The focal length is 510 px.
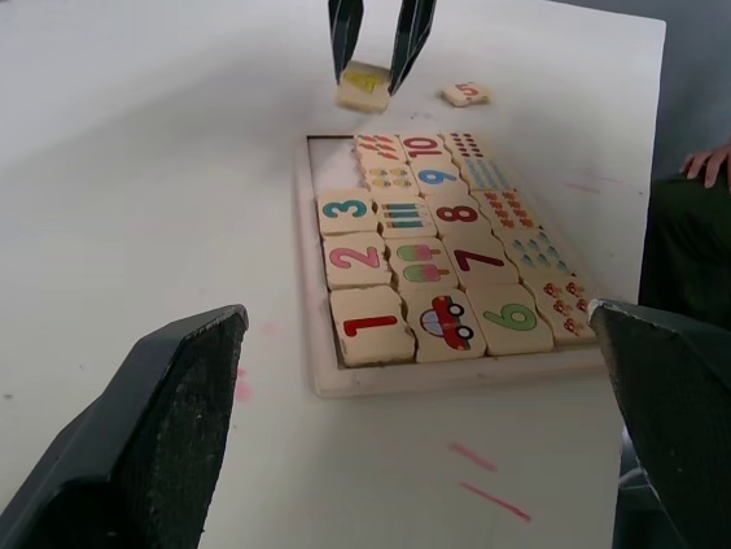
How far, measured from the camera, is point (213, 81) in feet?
1.227

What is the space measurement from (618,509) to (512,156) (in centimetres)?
22.6

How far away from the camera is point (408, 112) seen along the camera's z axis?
365mm

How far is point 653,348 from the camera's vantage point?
3.15 inches

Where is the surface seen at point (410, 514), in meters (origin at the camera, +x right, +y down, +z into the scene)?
(0.013, 0.069, 0.148)

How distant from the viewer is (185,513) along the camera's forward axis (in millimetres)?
71

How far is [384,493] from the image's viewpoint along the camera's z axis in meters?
0.152

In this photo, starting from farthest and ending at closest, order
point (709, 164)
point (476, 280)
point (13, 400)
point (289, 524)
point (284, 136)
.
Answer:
1. point (709, 164)
2. point (284, 136)
3. point (476, 280)
4. point (13, 400)
5. point (289, 524)

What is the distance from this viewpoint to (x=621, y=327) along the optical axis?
8.9 cm

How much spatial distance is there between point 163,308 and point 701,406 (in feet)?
0.591

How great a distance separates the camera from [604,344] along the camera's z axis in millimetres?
95

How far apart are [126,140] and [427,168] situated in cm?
17.6

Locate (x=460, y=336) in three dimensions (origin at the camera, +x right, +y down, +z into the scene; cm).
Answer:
(3.6, 2.4, 19.4)

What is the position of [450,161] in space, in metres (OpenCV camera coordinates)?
(0.050, -0.067, 0.301)

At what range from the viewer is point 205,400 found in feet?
0.259

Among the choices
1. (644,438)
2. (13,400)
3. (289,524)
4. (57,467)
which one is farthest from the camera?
(13,400)

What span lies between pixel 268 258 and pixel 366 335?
0.064 m

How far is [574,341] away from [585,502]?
2.50 inches

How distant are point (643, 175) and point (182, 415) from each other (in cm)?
32.9

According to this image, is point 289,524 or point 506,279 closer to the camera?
point 289,524

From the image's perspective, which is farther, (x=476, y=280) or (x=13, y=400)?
(x=476, y=280)

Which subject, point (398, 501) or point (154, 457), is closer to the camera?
point (154, 457)

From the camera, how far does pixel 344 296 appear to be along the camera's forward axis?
0.205m
